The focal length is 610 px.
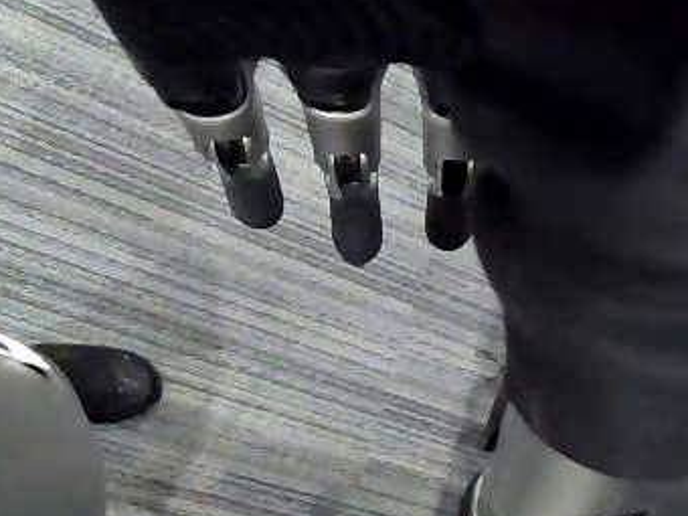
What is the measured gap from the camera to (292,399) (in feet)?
1.88

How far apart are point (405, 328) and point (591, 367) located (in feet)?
1.72

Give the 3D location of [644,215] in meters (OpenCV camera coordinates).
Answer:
(0.030, -0.004, 0.059)

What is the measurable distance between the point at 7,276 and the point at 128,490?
0.673 feet

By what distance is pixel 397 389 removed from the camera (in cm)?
59.2

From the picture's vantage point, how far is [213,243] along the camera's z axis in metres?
0.58

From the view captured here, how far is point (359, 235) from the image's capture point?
0.19 metres

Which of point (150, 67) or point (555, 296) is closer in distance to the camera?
point (555, 296)

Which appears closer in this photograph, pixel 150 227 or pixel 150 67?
pixel 150 67

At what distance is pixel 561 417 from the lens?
102mm

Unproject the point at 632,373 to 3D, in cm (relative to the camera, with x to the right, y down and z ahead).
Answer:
(4.0, 1.6, 7.9)

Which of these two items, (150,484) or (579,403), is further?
(150,484)

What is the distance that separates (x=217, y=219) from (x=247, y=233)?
1.14 inches

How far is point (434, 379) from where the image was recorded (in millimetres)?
600

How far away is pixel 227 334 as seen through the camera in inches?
22.57

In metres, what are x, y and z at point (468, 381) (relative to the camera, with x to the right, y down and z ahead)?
(0.127, 0.127, 0.605)

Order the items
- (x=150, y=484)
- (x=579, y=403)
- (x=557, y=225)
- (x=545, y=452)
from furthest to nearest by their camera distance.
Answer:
(x=150, y=484), (x=545, y=452), (x=579, y=403), (x=557, y=225)

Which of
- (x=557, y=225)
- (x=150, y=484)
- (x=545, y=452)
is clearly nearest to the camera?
(x=557, y=225)

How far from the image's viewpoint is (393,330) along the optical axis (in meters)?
0.60

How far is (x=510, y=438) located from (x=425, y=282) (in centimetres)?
45.7

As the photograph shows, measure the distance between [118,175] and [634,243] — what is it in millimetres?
567

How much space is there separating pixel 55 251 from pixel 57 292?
0.113 ft

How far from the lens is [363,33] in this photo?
73 millimetres
